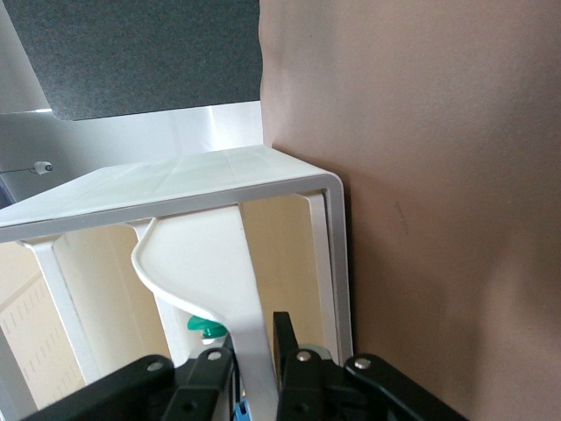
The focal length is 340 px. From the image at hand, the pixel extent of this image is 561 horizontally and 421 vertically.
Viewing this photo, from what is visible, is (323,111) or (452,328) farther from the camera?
(323,111)

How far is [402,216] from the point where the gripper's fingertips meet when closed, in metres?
0.103

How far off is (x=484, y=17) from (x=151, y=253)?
0.182 meters

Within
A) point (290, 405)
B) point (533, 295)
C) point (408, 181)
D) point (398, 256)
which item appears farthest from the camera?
point (398, 256)

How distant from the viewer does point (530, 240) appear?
0.364 feet

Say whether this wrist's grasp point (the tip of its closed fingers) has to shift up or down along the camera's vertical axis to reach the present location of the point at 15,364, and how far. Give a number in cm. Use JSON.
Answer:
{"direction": "down", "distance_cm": 5.7}

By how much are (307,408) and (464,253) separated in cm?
9.8

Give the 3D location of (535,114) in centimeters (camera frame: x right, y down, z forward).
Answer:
(7.7, -3.1, 10.3)

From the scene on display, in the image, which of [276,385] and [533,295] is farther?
[276,385]

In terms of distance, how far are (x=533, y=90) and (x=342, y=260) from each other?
200 mm

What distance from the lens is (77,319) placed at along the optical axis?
250 mm

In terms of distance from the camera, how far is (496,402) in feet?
0.453

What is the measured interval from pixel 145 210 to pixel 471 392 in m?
0.215

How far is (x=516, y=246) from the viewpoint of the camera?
0.383 feet

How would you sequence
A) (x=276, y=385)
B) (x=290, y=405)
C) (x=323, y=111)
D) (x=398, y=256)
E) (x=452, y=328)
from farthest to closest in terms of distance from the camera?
1. (x=323, y=111)
2. (x=398, y=256)
3. (x=452, y=328)
4. (x=276, y=385)
5. (x=290, y=405)

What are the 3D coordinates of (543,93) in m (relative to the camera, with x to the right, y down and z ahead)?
(0.077, -0.036, 0.100)

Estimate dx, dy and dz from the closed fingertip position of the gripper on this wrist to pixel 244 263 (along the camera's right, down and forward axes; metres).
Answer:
(-0.009, -0.038, 0.006)

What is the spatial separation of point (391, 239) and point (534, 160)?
0.110m

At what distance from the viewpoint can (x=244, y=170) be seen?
0.314 m

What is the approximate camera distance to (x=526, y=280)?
4.54 inches

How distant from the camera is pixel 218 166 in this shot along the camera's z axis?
37.4 cm

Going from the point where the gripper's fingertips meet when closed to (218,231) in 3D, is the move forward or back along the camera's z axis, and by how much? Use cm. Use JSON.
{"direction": "forward", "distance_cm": 4.7}

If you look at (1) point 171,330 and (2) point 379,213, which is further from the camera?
(1) point 171,330

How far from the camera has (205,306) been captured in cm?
14.1

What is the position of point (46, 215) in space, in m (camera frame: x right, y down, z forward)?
(-0.161, 0.001, 0.229)

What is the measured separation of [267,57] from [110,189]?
330 mm

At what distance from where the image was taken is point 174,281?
0.159m
